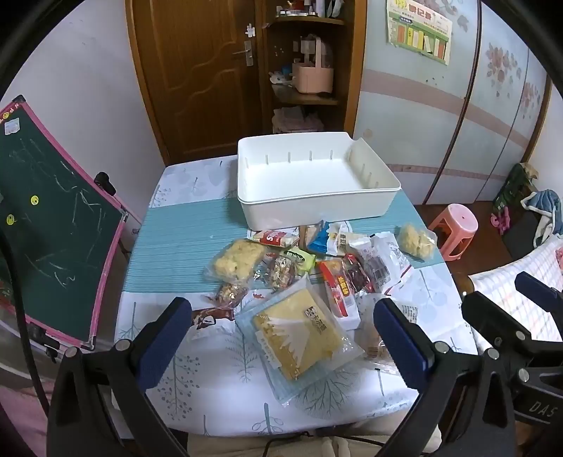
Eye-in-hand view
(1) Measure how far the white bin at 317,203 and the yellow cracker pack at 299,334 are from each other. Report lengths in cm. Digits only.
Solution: 21.7
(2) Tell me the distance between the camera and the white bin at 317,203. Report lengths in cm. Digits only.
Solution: 36.9
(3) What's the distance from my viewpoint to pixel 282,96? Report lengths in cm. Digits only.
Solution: 88.7
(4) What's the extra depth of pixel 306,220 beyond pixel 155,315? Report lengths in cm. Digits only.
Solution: 9.4
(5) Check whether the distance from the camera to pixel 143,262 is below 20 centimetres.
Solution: No.
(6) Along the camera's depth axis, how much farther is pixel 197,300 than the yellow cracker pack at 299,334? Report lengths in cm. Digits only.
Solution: 5.8
